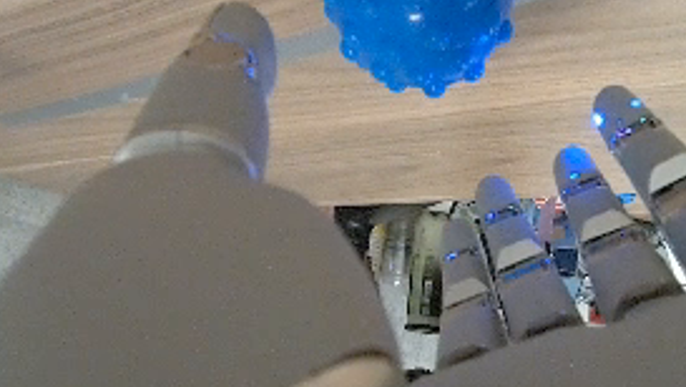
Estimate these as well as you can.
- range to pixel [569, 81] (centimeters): 30
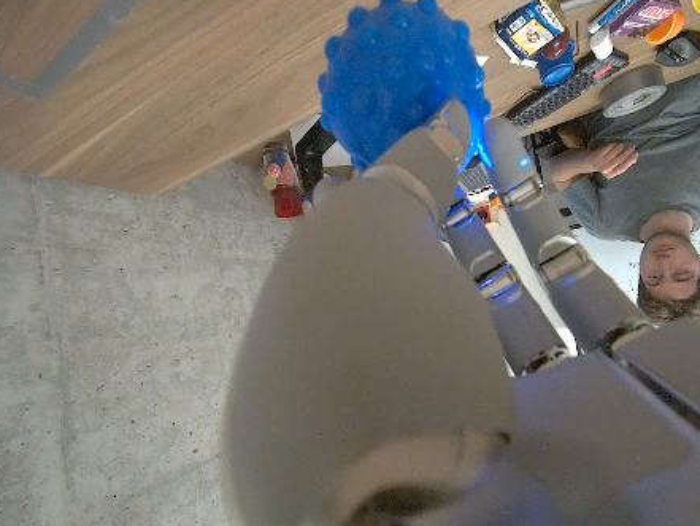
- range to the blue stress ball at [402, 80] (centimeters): 13
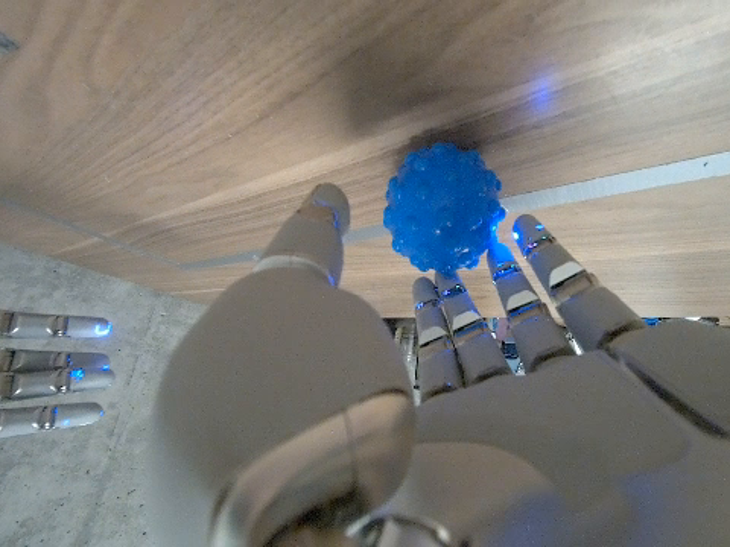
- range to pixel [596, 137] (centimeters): 16
